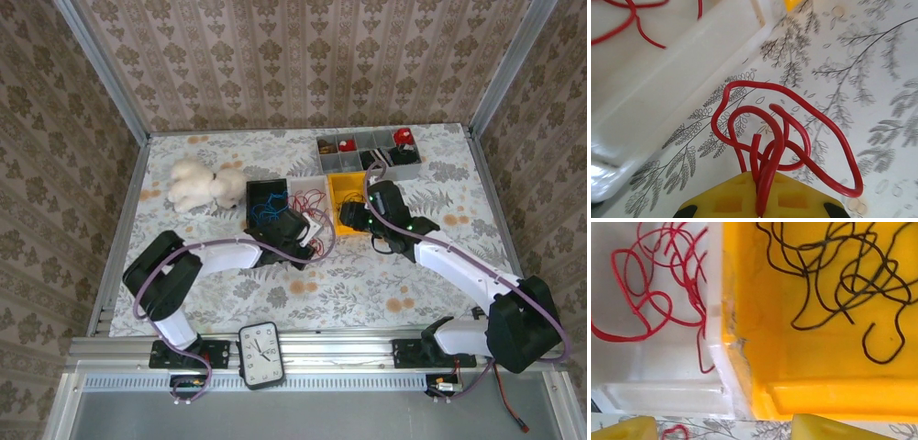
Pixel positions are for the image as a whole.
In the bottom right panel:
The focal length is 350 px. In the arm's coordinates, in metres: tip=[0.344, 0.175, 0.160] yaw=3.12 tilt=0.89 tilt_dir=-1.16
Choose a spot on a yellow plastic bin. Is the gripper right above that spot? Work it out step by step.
Yellow plastic bin: pixel (850, 398)
Spot straight below the gripper: (829, 425)
Error right in the image ≈ 0.020 m
Error up in the image ≈ 0.013 m
Image right, in the arm's axes = (cos(yaw), sin(yaw)) = (cos(3.12), sin(3.12)) = (-1.000, 0.022)
Image up, in the arm's axes = (-sin(yaw), cos(yaw)) = (-0.022, -1.000)
Move = error right × image right + error up × image up = 0.020 × (-1.000, 0.022) + 0.013 × (-0.022, -1.000) = (-0.020, -0.013) m
New position = tip + move = (0.344, 0.175) + (-0.020, -0.013) = (0.324, 0.162) m
Length of the move = √((-0.020)² + (-0.013)²) = 0.024 m
Lined up (within 0.02 m)? 0.024 ≥ 0.02, so no
